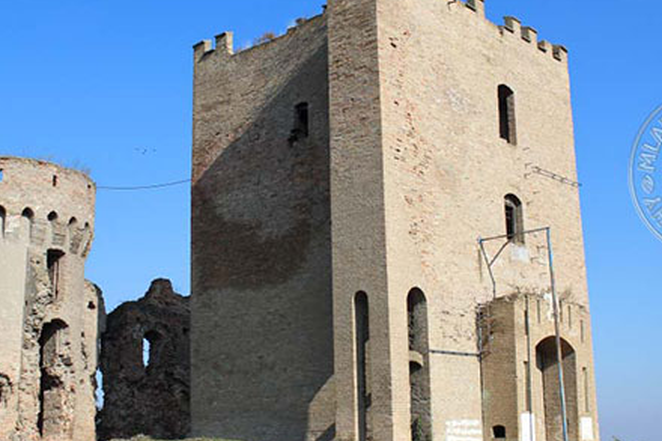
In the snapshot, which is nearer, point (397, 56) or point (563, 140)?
point (397, 56)

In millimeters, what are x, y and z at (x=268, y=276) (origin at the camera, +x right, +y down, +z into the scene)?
(-1747, 1554, 25342)

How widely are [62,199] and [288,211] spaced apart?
7354mm

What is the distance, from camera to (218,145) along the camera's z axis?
28.0 meters

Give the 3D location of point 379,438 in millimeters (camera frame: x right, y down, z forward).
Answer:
(1077, 4816, 20056)

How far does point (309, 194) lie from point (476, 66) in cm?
631

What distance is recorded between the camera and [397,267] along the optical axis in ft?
70.1

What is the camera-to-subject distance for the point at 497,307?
24.1 meters

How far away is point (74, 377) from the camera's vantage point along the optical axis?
89.2 feet

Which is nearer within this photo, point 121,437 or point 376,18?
point 376,18

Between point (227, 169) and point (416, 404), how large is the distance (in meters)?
9.76

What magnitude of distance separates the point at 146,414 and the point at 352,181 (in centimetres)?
1323

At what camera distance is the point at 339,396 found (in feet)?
68.0

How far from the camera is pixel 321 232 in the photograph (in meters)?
24.3

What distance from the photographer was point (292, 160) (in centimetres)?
2568

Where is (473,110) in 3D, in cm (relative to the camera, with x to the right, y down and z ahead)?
(403, -311, 2599)

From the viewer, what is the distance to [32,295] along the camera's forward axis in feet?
87.0

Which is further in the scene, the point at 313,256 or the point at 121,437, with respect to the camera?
the point at 121,437

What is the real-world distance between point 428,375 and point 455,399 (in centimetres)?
140

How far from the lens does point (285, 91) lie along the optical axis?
86.7ft

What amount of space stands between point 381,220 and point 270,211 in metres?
5.37
